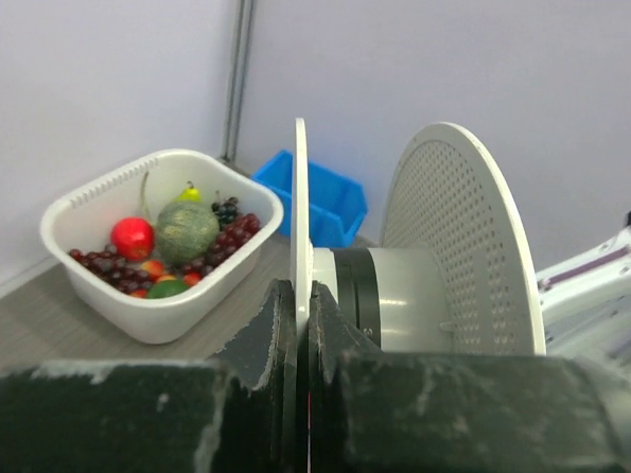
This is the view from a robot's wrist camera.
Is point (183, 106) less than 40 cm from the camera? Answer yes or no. No
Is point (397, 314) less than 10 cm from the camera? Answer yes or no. No
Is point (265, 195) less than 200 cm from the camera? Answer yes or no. Yes
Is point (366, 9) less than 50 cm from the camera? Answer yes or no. No
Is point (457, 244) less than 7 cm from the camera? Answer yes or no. No
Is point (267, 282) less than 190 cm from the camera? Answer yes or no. Yes
